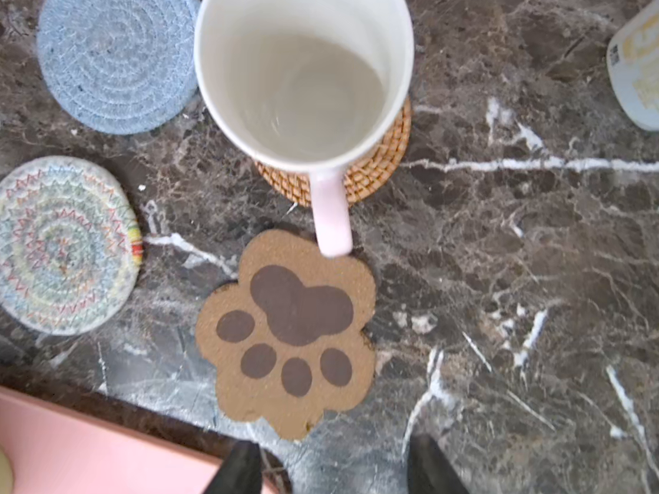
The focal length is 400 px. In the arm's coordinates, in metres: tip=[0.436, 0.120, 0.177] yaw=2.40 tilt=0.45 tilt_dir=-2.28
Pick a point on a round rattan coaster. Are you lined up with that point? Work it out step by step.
Round rattan coaster: at (382, 159)
Spot straight below the gripper: (339, 315)
Gap right in the picture: about 0.026 m
Gap up in the picture: about 0.093 m
Picture right, in the arm's axes = (cos(yaw), sin(yaw)) = (cos(2.40), sin(2.40)) = (-0.737, 0.675)
Picture up, in the arm's axes = (-sin(yaw), cos(yaw)) = (-0.675, -0.737)
Move = gap right * picture right + gap up * picture up = 0.026 * (-0.737, 0.675) + 0.093 * (-0.675, -0.737) = (-0.082, -0.051) m
Target = tip + move = (0.436, 0.120) + (-0.082, -0.051) = (0.354, 0.069) m
Length of the move = sqrt((-0.082)^2 + (-0.051)^2) = 0.097 m
Lined up (within 0.02 m)? 0.097 >= 0.02, so no
